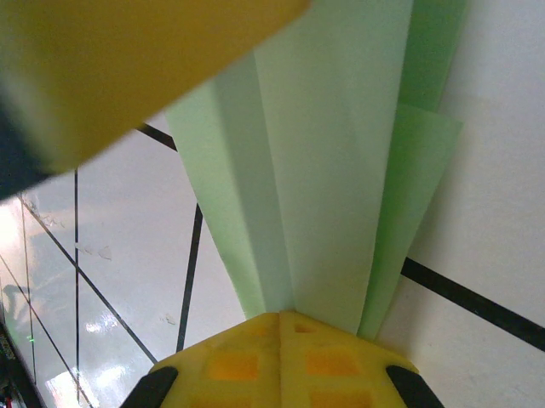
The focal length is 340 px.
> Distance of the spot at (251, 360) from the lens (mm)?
68 millimetres.
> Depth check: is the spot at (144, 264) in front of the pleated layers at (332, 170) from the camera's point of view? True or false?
False.
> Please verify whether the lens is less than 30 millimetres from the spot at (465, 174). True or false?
False.
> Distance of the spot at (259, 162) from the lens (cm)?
8.3 centimetres.
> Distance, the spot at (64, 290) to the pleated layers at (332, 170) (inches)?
8.7 inches.
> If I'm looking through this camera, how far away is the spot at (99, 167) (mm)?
155 millimetres.
